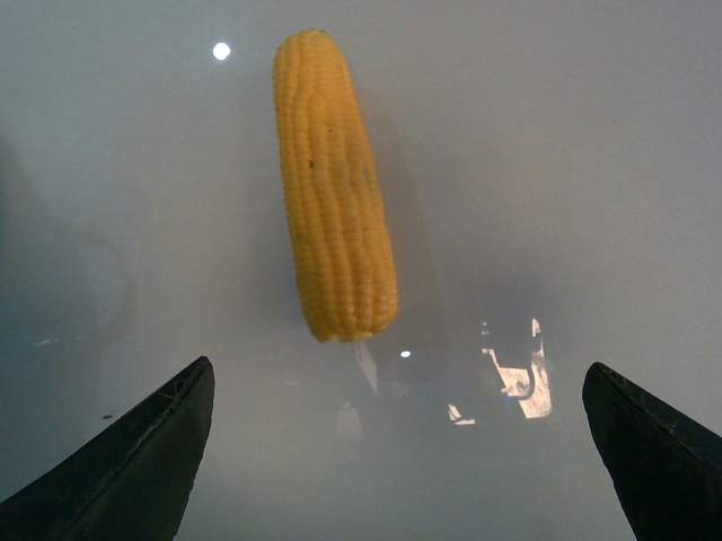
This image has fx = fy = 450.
Say whether pixel (123, 157) is located less than 17 centimeters from the camera that shot this. Write 1 for yes and 0 for no.

0

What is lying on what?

The corn cob is lying on the shiny grey surface.

Looking at this photo, is pixel (413, 67) or the corn at (335, 186) farther from where the picture was taken?

The more distant is pixel (413, 67).

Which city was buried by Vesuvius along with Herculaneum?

Pompeii

Would pixel (203, 422) be farther from the viewpoint than pixel (641, 104)? Write 1 for yes and 0 for no.

0

Please tell me the depth of pixel (358, 278) as seen from the camera. I need it in centimetres.

Roughly 20.2 centimeters from the viewpoint.

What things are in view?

Corn cob, grey surface, two gripper fingers

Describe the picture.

A yellow corn cob lies on a shiny grey surface with light reflections, and two dark gripper fingers show at the bottom corners.

